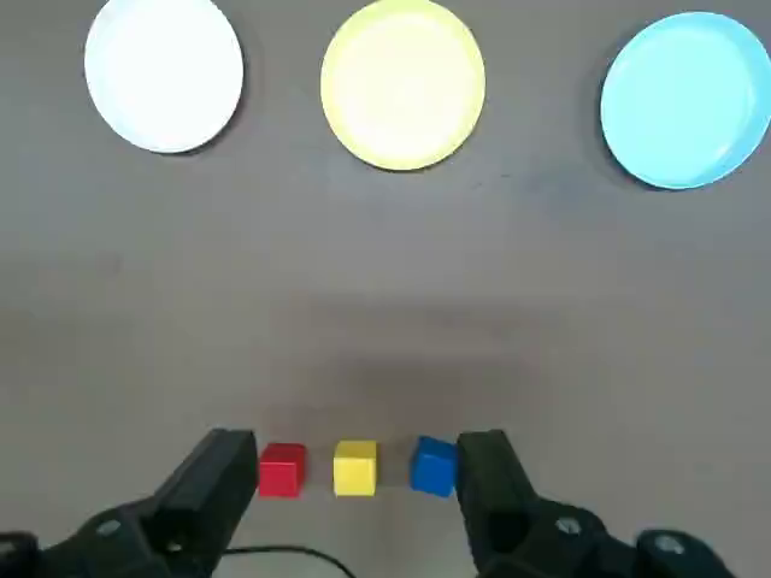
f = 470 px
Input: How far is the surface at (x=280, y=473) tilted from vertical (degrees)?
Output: 88
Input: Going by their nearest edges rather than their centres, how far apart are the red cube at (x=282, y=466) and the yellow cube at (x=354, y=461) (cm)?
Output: 4.0
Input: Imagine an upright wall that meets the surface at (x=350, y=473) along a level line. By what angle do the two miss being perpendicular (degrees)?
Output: 1
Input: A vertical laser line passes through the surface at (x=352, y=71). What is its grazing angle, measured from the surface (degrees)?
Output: 80
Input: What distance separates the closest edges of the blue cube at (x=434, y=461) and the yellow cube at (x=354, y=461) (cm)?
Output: 4.1
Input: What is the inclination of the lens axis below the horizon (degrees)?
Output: 81
